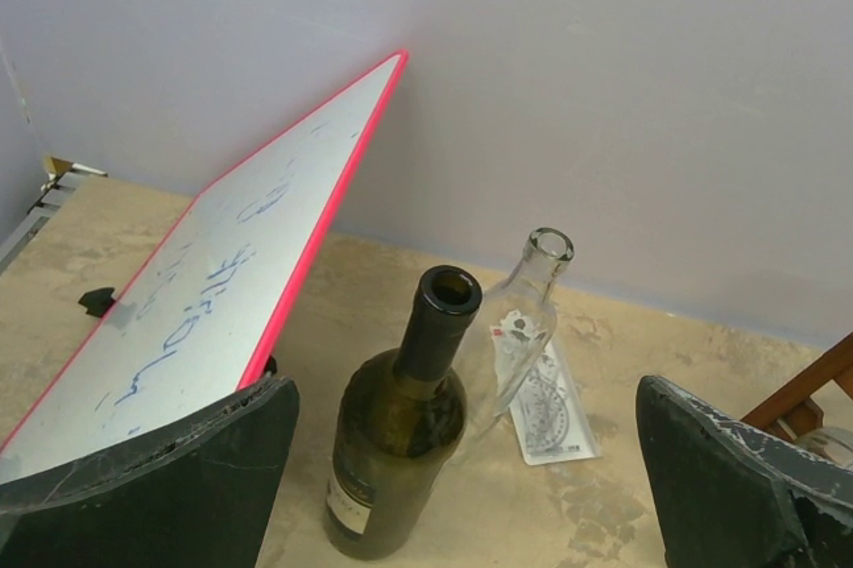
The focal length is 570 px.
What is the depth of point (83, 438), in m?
0.30
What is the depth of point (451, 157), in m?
0.57
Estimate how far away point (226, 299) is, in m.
0.31
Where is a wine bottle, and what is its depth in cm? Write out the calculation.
Location: (401, 413)
Edges: (341, 402), (463, 421)
Size in pixels = sqrt((463 - 341)^2 + (421 - 402)^2) = 123 px
Physical size ≈ 7.0 cm
Distance from the camera = focal length * physical size / size in pixels = 570 * 7.0 / 123 = 32.4 cm
